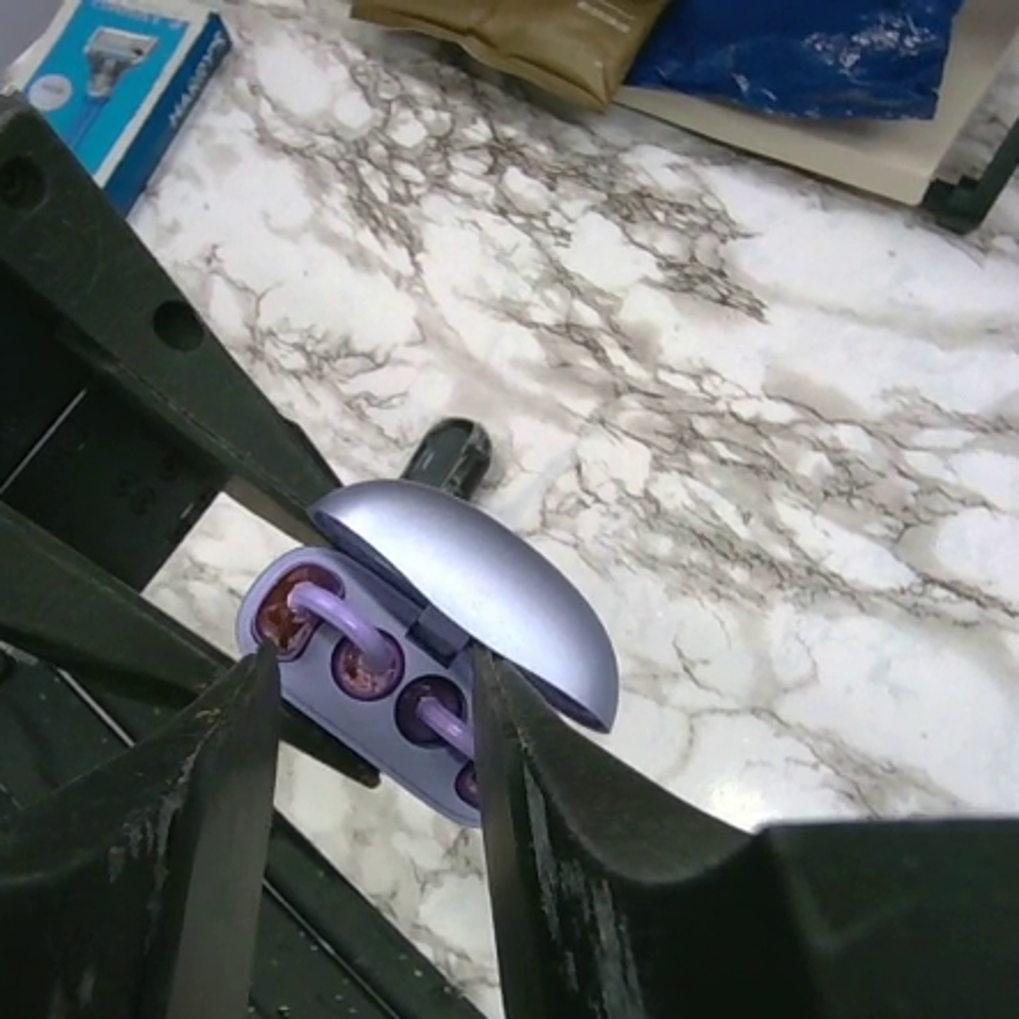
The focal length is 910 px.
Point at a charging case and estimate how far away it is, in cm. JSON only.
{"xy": [417, 562], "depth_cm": 14.2}
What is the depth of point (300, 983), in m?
0.44
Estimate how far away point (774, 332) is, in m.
0.50
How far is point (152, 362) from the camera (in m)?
0.16
